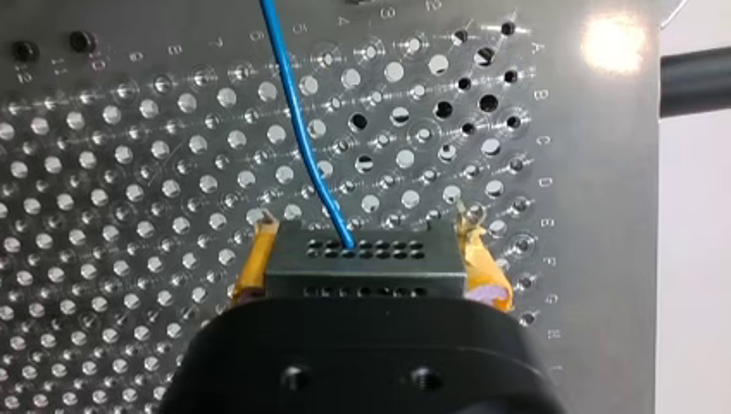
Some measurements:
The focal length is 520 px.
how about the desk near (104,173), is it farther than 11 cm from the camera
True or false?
true
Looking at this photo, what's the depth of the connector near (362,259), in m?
0.110 m
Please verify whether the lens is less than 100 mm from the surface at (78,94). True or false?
false
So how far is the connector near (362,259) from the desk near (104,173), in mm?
212 mm
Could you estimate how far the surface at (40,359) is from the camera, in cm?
31.1 cm
